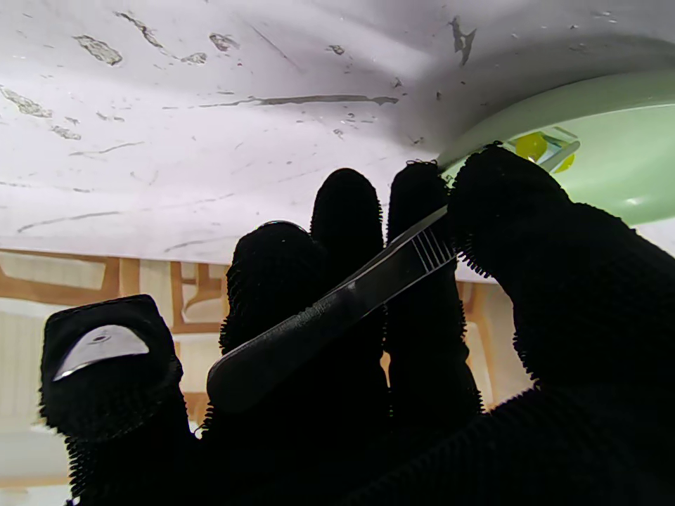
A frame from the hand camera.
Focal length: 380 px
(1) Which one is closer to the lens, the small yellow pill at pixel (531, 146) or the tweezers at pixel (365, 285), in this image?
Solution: the tweezers
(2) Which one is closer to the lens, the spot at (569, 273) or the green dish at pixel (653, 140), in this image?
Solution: the spot at (569, 273)
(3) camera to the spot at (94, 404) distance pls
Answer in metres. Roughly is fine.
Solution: about 0.07 m
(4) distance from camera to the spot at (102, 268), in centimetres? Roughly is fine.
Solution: about 40 cm
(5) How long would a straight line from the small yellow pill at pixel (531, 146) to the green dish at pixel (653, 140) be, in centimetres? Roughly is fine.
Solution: about 4 cm
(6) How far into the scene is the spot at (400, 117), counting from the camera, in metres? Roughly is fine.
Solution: about 0.12 m
